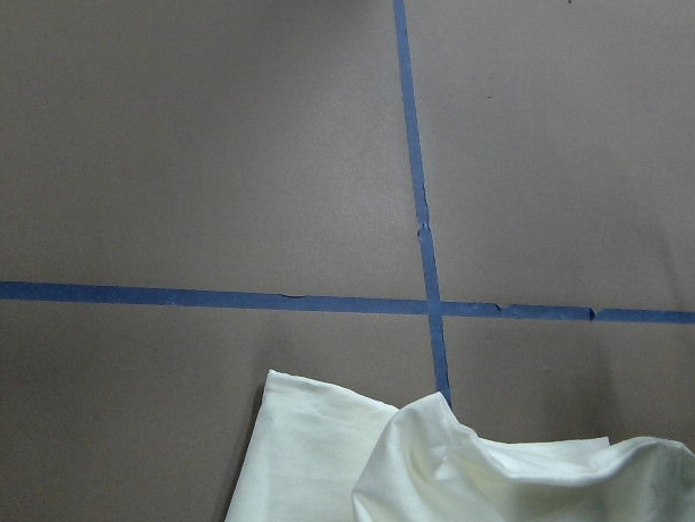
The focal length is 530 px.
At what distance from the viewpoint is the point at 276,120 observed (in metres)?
0.37

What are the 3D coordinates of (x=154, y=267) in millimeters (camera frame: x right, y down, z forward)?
(-113, 4, 309)

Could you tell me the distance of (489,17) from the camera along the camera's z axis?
47.8 centimetres

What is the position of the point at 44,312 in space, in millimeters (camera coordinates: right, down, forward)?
(-163, 28, 284)

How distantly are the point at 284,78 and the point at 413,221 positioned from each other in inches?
5.58

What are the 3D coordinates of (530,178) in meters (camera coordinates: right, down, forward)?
(0.145, -0.065, 0.418)

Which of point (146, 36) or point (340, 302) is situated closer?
point (340, 302)

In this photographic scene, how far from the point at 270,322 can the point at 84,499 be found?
12.9 cm

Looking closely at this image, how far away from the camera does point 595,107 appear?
474mm

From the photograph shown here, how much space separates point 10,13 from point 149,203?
0.538ft

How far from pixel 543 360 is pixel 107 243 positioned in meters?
0.29

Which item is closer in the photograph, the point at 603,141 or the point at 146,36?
the point at 146,36

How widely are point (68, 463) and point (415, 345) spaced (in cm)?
20.1

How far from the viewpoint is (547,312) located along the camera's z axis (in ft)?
1.22

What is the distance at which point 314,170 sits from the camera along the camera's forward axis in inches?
14.27

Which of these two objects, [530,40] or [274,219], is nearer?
[274,219]

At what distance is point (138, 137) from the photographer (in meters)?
0.34

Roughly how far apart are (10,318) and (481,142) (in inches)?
13.39

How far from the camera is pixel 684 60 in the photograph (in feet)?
1.77

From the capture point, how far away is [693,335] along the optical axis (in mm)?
405

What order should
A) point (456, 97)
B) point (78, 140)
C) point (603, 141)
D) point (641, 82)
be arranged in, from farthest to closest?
point (641, 82) > point (603, 141) > point (456, 97) > point (78, 140)

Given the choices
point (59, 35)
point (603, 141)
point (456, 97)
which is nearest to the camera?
point (59, 35)

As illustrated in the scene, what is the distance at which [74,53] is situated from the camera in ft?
1.14
